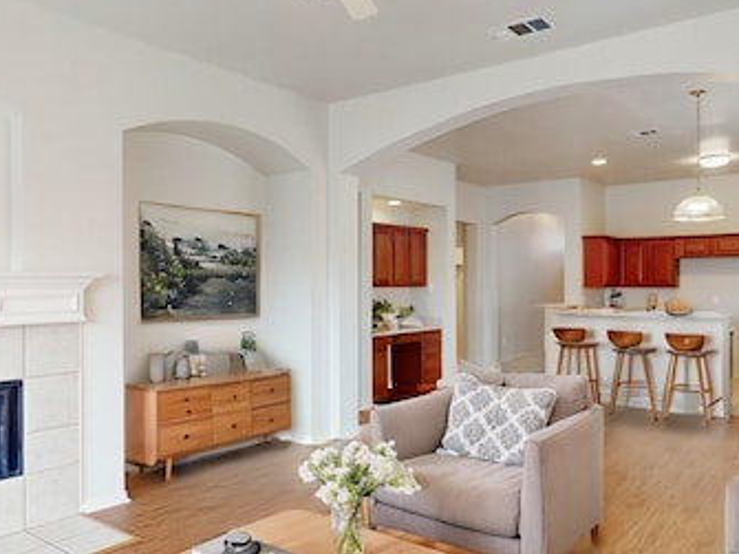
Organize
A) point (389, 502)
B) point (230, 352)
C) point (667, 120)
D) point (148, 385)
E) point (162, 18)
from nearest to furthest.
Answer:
point (389, 502), point (162, 18), point (148, 385), point (230, 352), point (667, 120)

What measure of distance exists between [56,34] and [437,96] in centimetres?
280

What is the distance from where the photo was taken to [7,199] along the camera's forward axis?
12.4 ft

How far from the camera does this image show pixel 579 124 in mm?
7123

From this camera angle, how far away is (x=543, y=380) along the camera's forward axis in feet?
13.0

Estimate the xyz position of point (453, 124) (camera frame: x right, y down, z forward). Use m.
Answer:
(0.60, -1.17, 5.51)

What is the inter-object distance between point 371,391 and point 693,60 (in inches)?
163

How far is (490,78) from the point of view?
5.14 metres

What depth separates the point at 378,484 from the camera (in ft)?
7.93

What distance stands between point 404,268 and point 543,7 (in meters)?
4.61

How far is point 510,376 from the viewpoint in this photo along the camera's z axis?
407cm

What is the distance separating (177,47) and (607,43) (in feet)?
9.01

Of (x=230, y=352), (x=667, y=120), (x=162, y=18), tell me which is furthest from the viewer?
(x=667, y=120)

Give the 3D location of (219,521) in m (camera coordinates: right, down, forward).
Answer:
(-0.89, 1.44, 3.96)

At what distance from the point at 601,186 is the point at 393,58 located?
6968 mm

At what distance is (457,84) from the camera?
17.4 ft

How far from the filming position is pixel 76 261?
3958 millimetres

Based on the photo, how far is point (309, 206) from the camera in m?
5.87

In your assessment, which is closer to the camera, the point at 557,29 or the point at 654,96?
the point at 557,29

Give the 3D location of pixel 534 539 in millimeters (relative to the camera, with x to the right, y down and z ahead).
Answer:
(657, 1082, 2990)

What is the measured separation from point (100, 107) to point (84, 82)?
171 millimetres

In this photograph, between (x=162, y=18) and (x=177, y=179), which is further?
(x=177, y=179)
